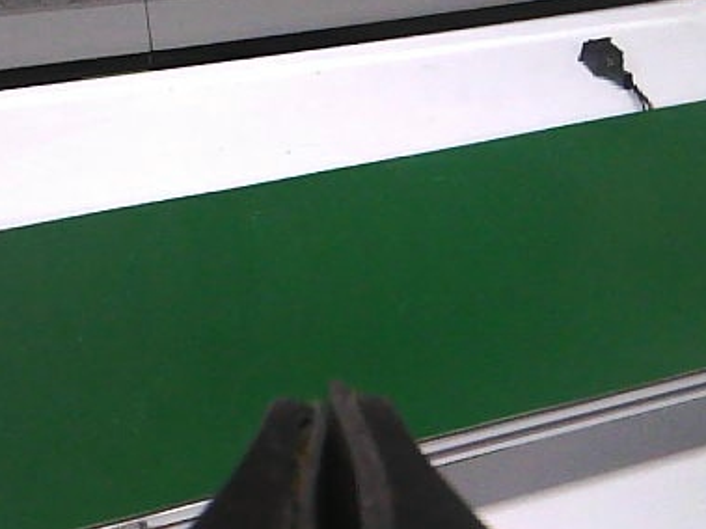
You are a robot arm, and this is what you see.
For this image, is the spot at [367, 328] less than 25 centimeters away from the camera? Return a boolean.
false
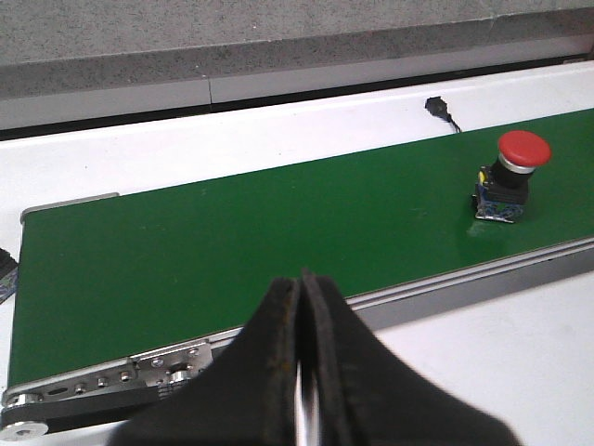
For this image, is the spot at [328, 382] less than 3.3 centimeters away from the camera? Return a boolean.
false
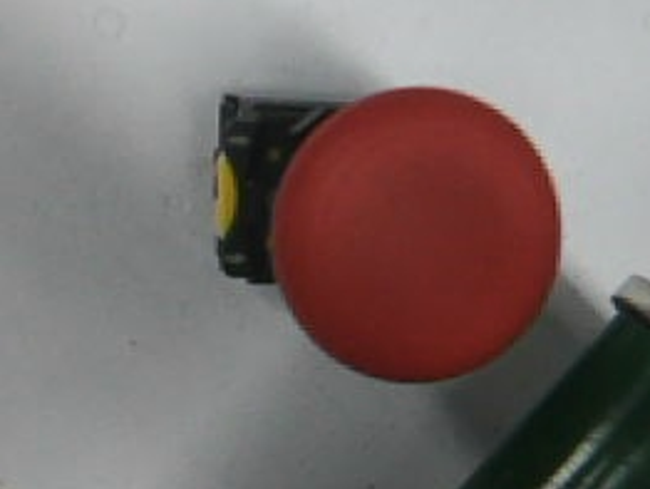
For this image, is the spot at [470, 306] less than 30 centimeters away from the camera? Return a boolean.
true
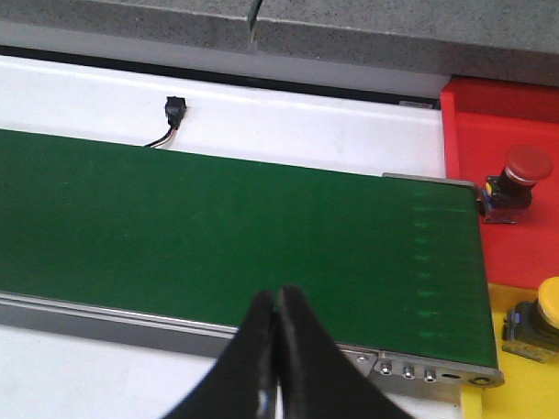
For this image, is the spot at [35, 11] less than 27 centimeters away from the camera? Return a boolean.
false
